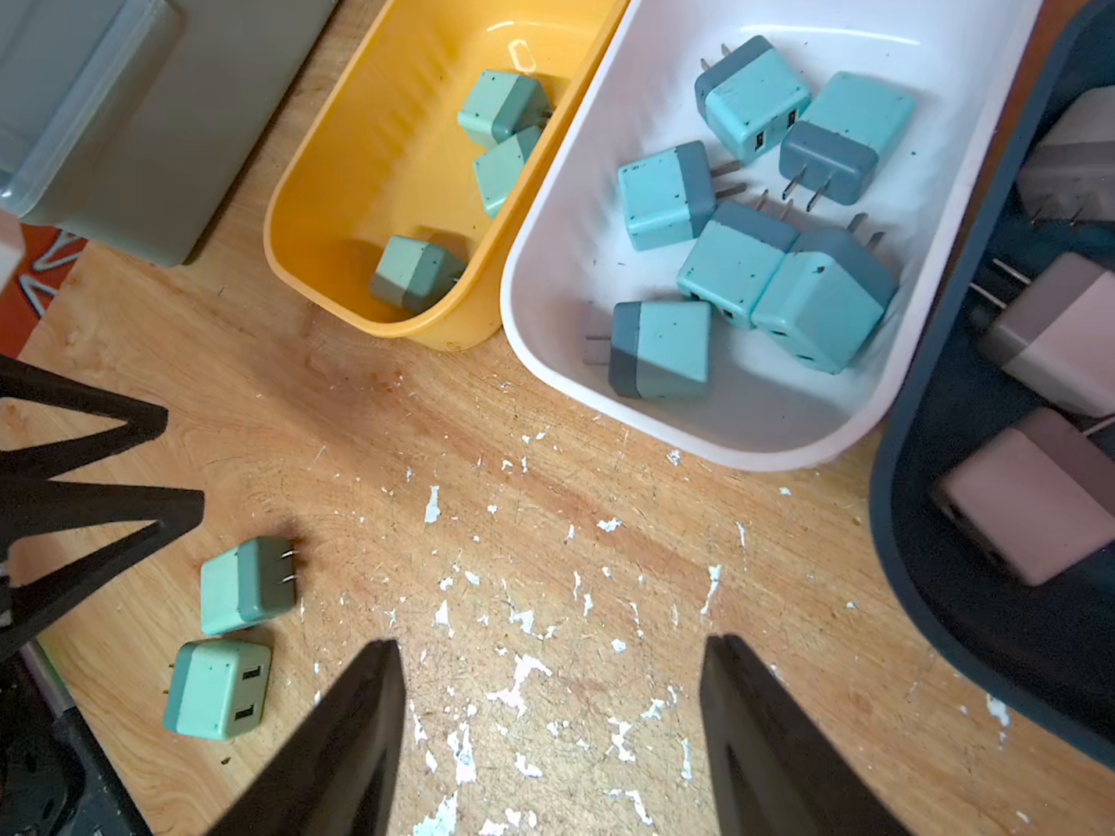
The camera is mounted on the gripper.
Operator: Is it true that the part of the dark blue tray at 1059,646 is anywhere but the right half of the image?
Robot: no
Operator: Sliding the camera sideways to get the teal plug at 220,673 out of the shot quickest, which way should it move, left or right?
Robot: right
